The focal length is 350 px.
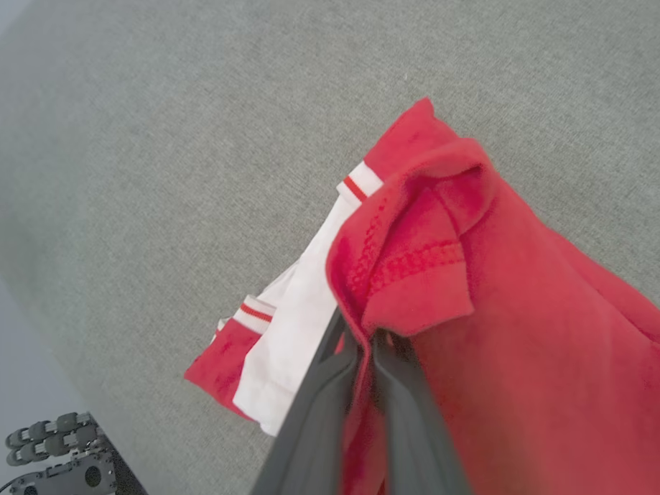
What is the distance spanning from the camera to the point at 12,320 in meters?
0.299

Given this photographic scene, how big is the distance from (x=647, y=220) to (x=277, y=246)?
0.189 meters

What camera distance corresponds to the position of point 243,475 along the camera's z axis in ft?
0.622

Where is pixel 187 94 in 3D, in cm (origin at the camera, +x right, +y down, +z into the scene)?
(-9.9, -10.7, 26.5)

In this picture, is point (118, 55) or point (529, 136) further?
point (118, 55)

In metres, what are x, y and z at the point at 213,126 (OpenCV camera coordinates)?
(-0.076, -0.080, 0.249)

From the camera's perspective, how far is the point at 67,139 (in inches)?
11.84

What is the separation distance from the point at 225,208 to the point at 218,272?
4.0cm

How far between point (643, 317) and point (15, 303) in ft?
1.387

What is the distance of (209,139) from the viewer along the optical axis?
0.247 meters

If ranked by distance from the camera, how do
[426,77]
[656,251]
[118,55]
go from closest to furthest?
[656,251] → [426,77] → [118,55]

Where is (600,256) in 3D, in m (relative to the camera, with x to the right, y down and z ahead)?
(0.126, 0.004, 0.154)

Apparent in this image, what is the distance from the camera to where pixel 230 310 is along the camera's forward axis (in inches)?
8.32

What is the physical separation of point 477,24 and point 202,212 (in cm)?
20.4

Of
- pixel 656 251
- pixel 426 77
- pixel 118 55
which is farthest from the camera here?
pixel 118 55

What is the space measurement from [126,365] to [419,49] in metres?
0.273

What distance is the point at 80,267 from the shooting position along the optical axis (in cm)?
27.0

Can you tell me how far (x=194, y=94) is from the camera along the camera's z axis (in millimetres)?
263

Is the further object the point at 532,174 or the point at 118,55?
the point at 118,55

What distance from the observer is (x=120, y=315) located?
0.808ft

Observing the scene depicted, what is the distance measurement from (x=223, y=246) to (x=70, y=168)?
0.538 ft

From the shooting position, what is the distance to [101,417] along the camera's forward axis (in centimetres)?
24.2
